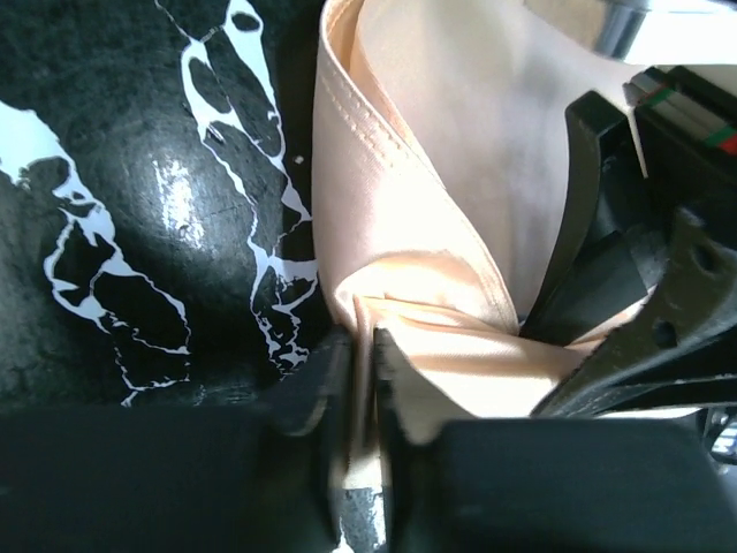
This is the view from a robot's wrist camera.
> Verify: pixel (463, 173) has smaller depth from the camera than pixel (14, 369).
No.
> Which is farther away in this picture, pixel (692, 495) or pixel (698, 298)?
Farther: pixel (698, 298)
> the camera and pixel (259, 20) less than 20 centimeters apart?
Yes.
> How much distance separates the camera from pixel (334, 248)?
Its depth is about 13.4 centimeters.
> Along the viewing direction, how far away is pixel (244, 297)?
Maybe 13.3 centimeters.
> Using depth, how far is pixel (334, 248) from pixel (244, 297)?
Straight line: 3.0 centimeters.
